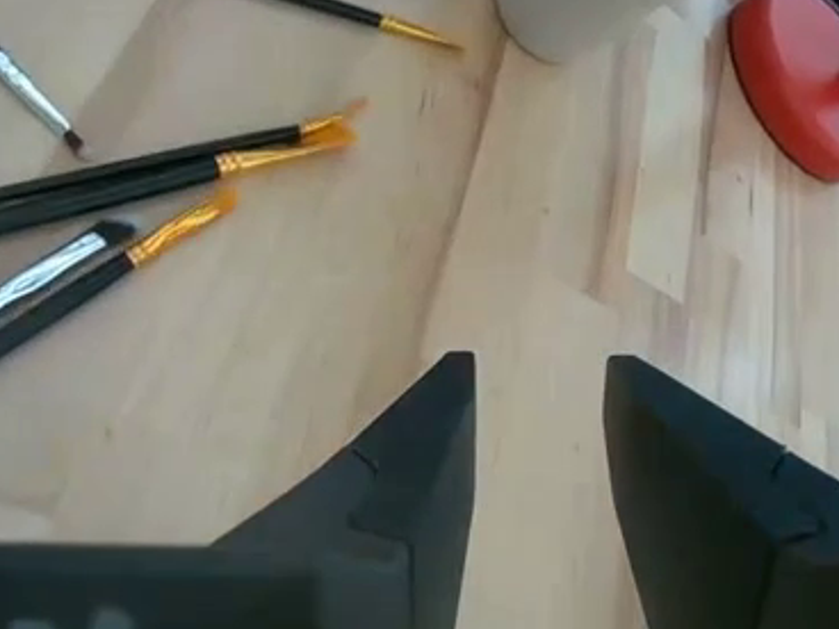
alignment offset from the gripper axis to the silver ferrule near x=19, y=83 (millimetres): left 154 and up 40
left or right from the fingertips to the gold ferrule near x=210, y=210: left
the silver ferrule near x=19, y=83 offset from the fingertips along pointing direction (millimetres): 140
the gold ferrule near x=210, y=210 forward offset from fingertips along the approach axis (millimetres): 147
